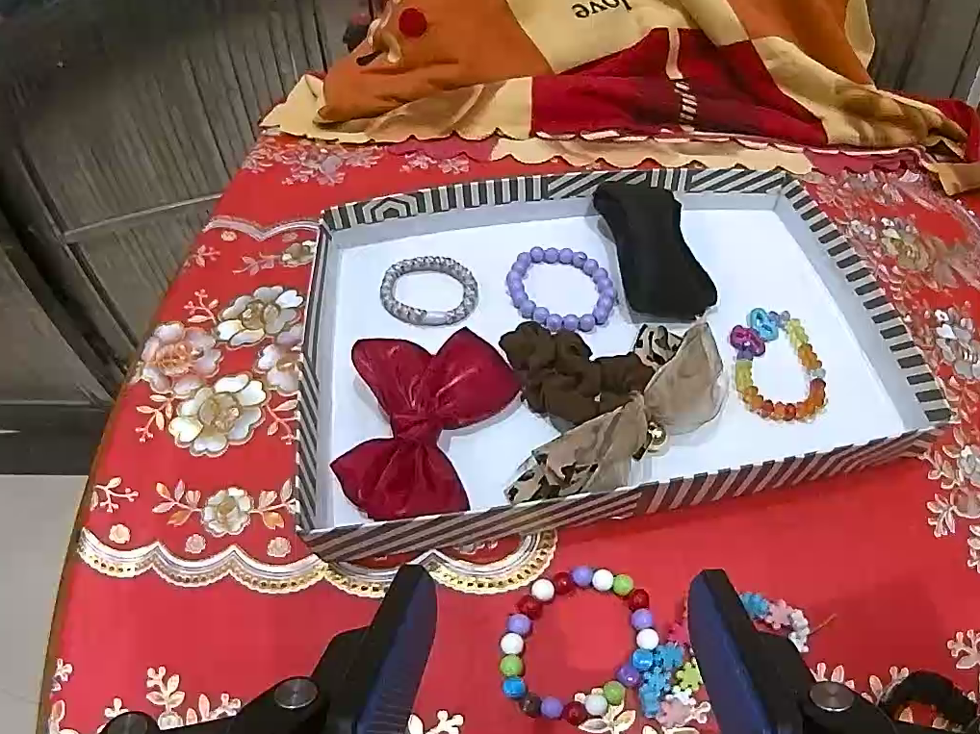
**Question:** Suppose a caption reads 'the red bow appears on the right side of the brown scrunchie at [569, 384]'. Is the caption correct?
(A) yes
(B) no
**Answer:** (B) no

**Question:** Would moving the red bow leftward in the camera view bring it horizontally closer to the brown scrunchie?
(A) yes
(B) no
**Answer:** (B) no

